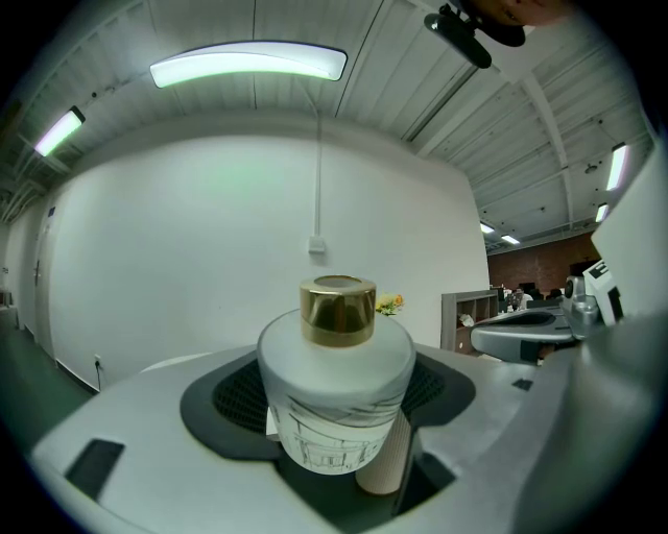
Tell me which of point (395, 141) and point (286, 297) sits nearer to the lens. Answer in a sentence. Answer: The closer one is point (286, 297).
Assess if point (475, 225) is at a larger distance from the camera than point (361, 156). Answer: Yes.
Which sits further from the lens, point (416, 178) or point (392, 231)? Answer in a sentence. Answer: My answer is point (416, 178).
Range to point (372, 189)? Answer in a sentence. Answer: The depth is 106.7 centimeters.
